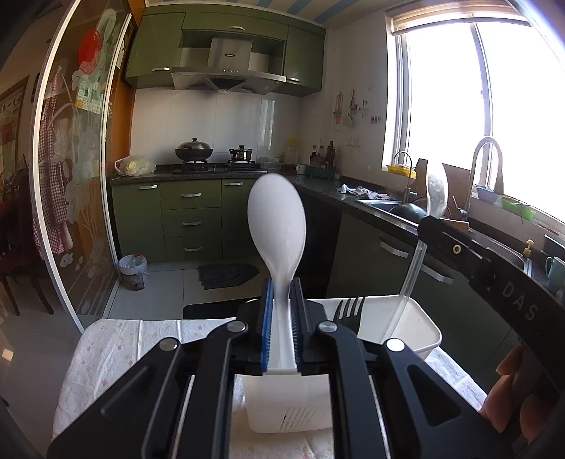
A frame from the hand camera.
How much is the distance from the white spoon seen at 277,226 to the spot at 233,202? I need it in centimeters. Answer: 158.5 cm
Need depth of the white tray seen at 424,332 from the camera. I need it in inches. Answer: 5.0 in
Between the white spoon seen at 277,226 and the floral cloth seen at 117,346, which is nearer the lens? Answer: the white spoon
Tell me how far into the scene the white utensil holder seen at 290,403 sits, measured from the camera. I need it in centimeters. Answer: 11.4 cm
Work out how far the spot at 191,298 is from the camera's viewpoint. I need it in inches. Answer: 55.1 in
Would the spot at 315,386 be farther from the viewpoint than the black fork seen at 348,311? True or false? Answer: false
